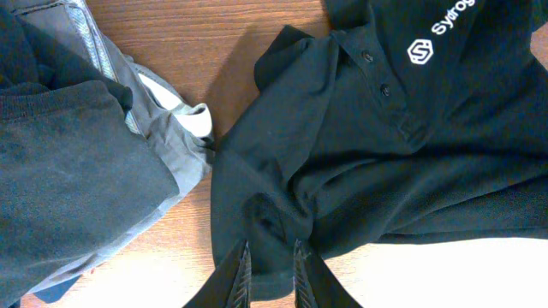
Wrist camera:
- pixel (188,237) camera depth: 11.6 inches
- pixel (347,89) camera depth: 10.9 inches
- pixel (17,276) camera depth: 7.1 inches
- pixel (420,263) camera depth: 11.7 inches
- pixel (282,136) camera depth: 10.3 inches
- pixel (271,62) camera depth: 10.9 inches
